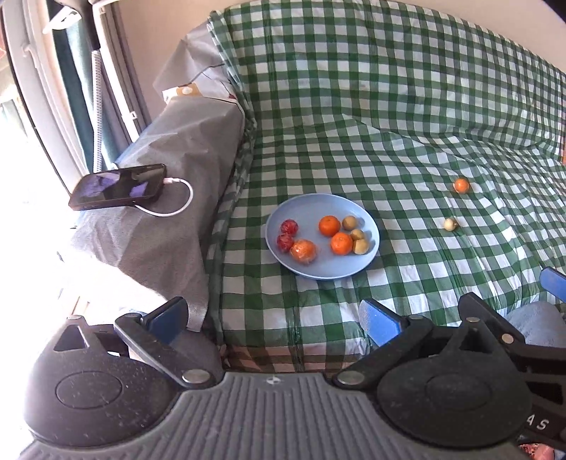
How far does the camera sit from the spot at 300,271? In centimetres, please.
Roughly 40.5cm from the viewpoint.
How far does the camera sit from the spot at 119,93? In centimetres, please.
Roughly 64.4cm from the viewpoint.
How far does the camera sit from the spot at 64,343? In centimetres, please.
Roughly 6.7cm from the viewpoint.
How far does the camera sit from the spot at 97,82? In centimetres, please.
Roughly 52.7cm from the viewpoint.
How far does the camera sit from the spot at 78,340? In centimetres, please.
Roughly 7.4cm from the viewpoint.
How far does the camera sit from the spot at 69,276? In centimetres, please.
Roughly 28.3cm from the viewpoint.
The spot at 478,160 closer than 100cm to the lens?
yes
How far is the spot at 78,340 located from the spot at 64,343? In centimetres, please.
Roughly 0.7cm.
